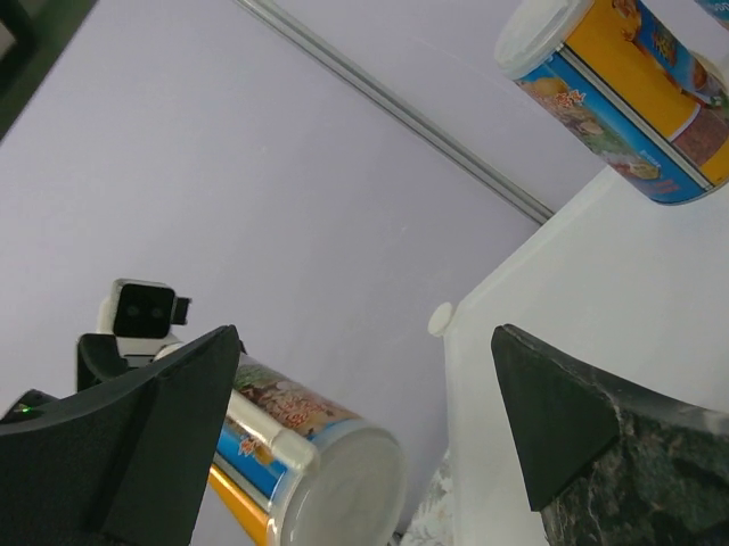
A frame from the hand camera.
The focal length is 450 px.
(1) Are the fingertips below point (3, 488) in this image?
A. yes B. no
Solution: B. no
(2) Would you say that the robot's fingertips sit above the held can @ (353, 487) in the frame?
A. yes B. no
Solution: A. yes
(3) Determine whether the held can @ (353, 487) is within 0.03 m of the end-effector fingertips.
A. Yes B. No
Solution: B. No
